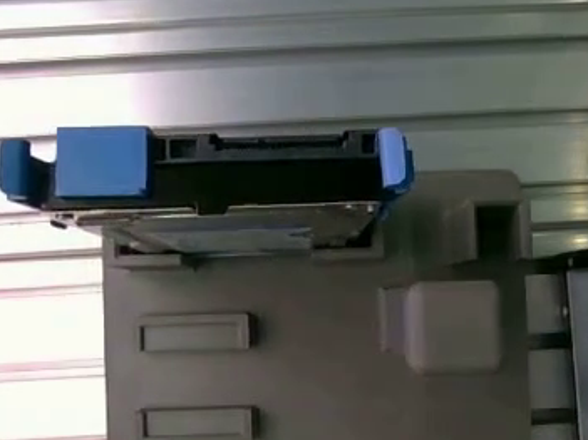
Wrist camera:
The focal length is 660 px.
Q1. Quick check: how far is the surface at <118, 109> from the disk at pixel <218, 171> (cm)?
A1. 18.2 cm

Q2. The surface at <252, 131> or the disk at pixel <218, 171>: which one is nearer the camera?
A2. the disk at pixel <218, 171>

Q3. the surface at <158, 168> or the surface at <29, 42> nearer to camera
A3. the surface at <158, 168>

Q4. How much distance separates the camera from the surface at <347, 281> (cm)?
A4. 33.8 cm

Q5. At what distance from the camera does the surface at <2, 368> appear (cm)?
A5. 34.3 cm

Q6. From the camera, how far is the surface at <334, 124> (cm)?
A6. 35.6 cm

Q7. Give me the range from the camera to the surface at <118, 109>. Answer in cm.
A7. 35.8 cm

